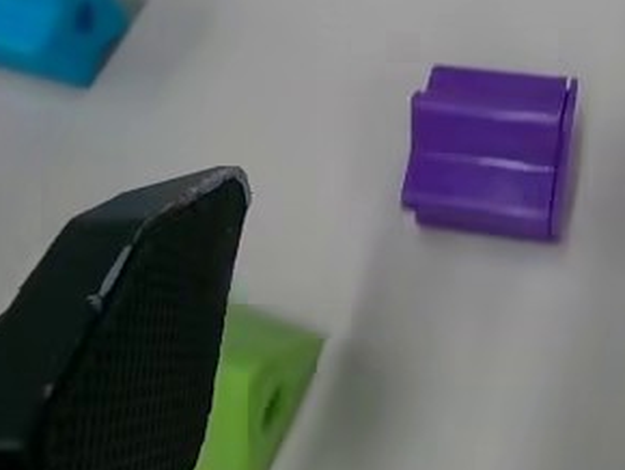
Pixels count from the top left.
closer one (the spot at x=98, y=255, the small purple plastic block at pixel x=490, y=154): The spot at x=98, y=255.
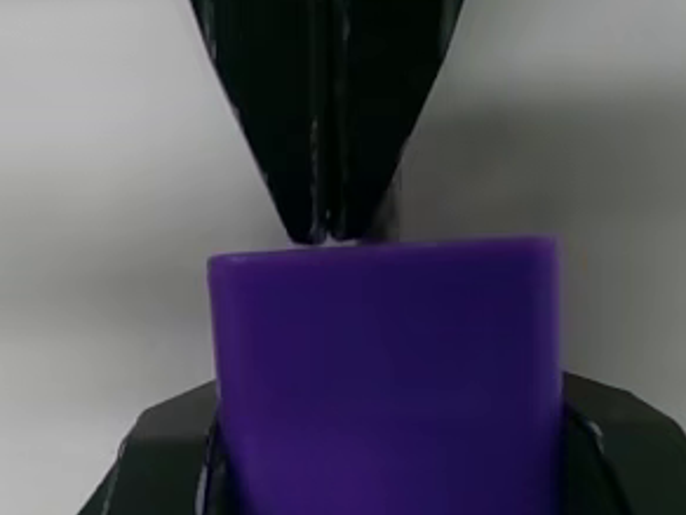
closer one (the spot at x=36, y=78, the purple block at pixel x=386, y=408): The purple block at pixel x=386, y=408.
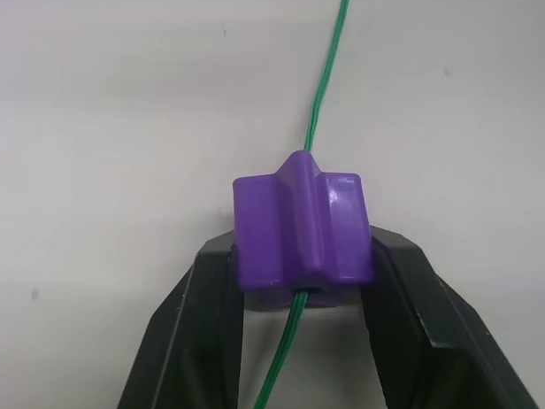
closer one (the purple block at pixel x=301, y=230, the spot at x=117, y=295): The purple block at pixel x=301, y=230.
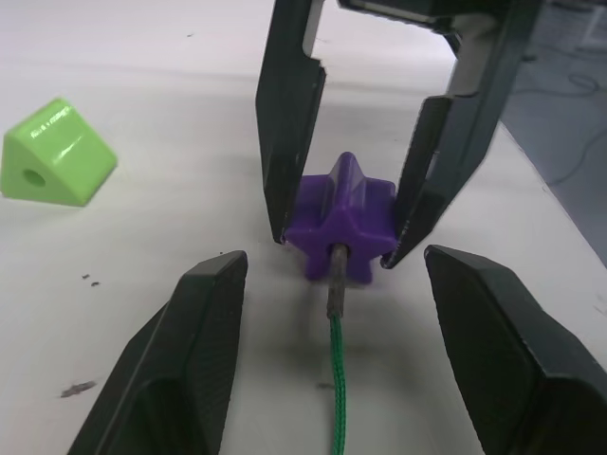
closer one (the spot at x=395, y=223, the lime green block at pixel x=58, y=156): The spot at x=395, y=223.
